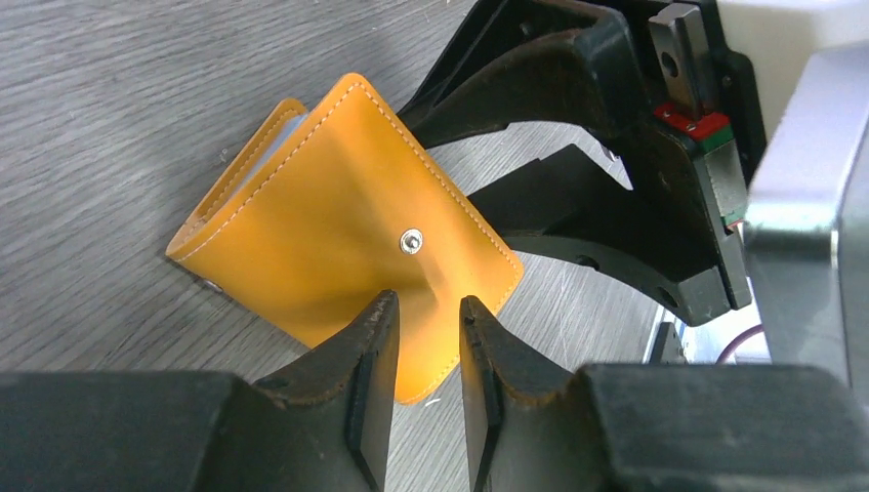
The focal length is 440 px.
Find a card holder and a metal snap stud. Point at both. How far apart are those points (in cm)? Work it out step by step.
Card holder: pixel (333, 219), depth ≈ 13.0 cm
Metal snap stud: pixel (411, 238), depth ≈ 14.6 cm
Gap in the image plane ≈ 2.3 cm
Depth gap = 14.6 − 13.0 = 1.6 cm
Straight-line distance = √(gap in the image plane² + depth gap²) = √(2.3² + 1.6²) = 2.8 cm
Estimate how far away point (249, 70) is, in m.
0.16
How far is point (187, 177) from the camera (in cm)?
13.9
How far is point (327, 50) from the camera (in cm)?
18.5
